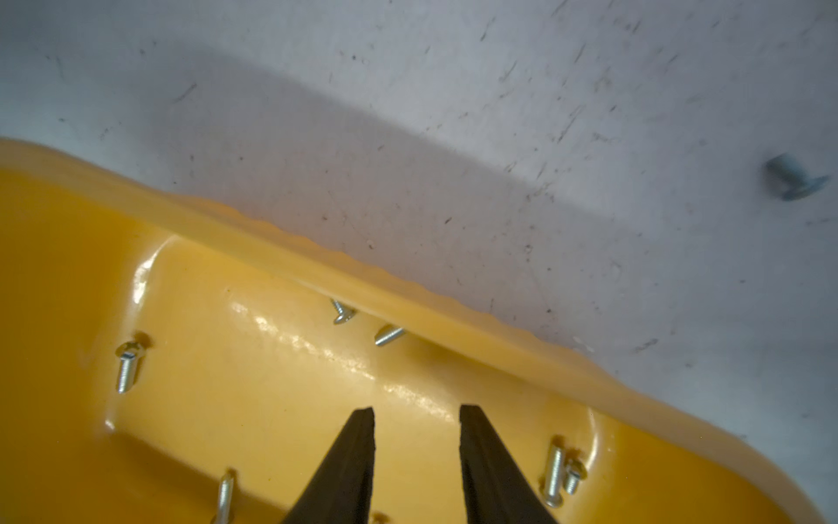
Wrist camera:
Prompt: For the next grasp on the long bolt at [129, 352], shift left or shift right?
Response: Left, judging by the image.

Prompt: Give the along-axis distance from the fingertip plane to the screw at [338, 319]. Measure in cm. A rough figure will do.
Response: Approximately 4 centimeters.

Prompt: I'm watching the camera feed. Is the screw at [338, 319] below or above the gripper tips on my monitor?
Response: In the camera image, the screw at [338, 319] is above the gripper tips.

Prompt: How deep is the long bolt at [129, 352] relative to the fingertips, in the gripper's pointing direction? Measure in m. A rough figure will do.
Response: Still 0.04 meters.

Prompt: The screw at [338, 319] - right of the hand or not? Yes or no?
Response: No.

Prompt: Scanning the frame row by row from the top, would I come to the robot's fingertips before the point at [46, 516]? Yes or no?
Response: Yes.

